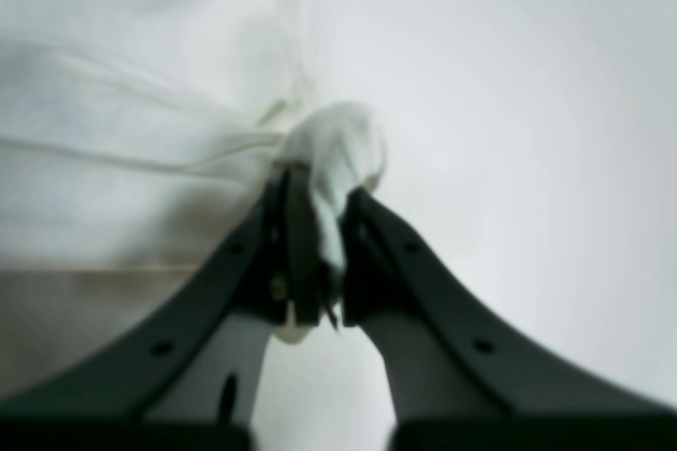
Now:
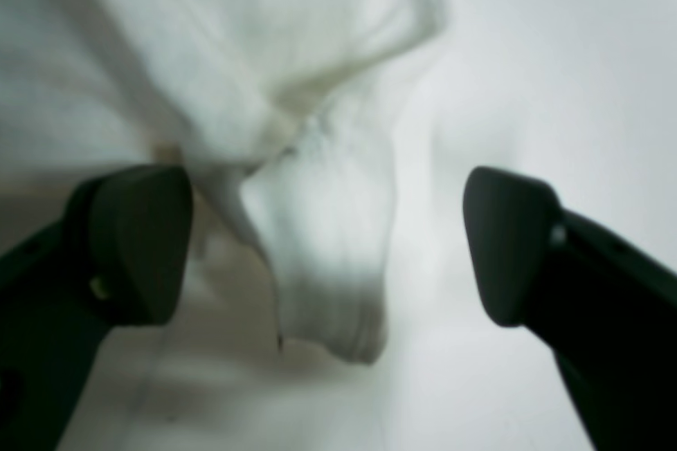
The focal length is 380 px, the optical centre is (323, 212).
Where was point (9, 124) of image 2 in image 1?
out of view
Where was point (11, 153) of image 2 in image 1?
out of view
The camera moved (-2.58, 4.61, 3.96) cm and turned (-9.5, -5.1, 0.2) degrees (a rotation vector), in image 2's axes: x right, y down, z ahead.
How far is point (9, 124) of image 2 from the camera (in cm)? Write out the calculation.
Same point in image 1: out of view, so can't triangulate
Depth by eye ≈ 11.2 cm
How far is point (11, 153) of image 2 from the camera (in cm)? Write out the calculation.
Same point in image 1: out of view, so can't triangulate
Depth by eye ≈ 11.2 cm
